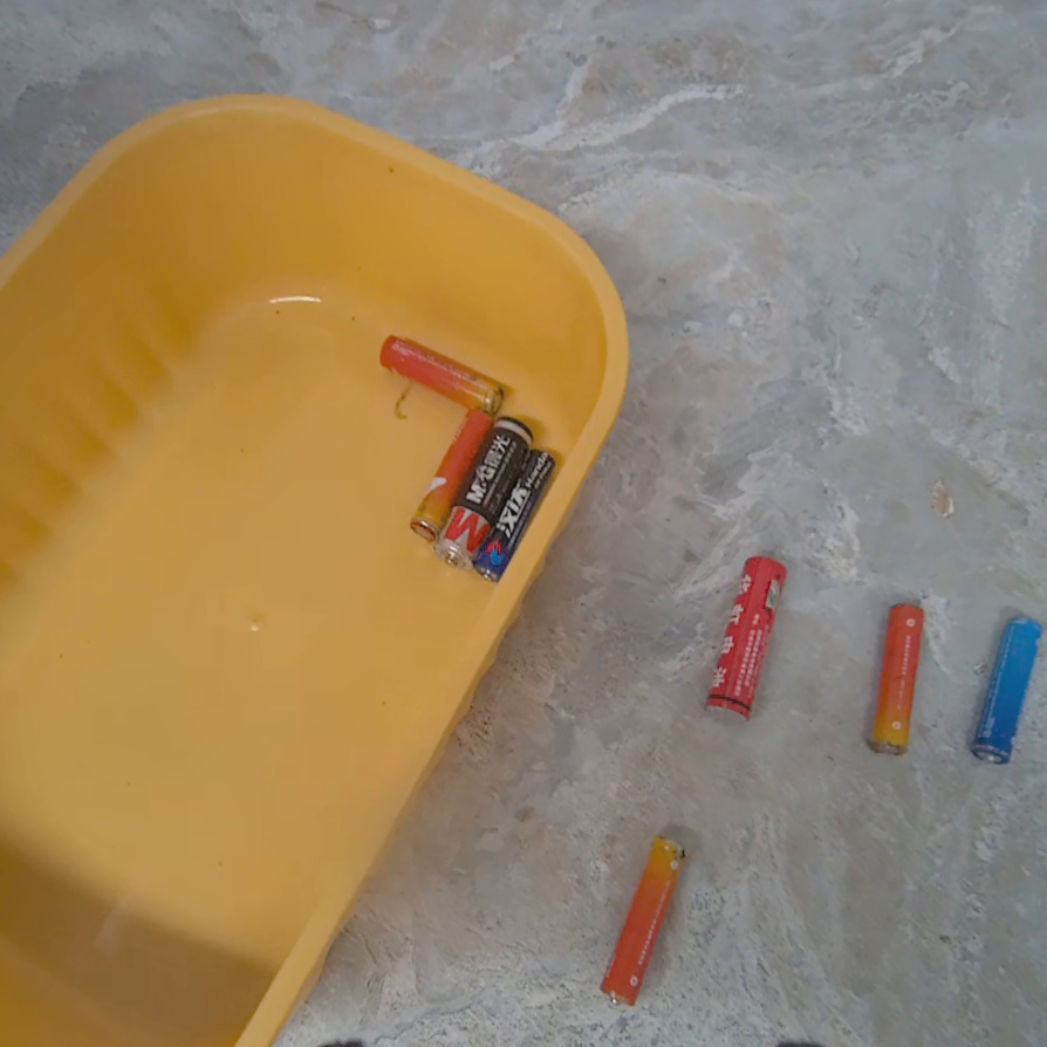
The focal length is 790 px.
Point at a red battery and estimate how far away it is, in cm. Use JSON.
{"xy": [745, 635], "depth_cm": 24.2}
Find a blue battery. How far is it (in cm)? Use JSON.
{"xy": [1004, 689], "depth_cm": 24.2}
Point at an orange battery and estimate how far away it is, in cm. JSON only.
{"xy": [643, 918], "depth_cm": 22.2}
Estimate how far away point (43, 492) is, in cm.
25.4
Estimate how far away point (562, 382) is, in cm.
25.7
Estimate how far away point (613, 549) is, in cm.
26.4
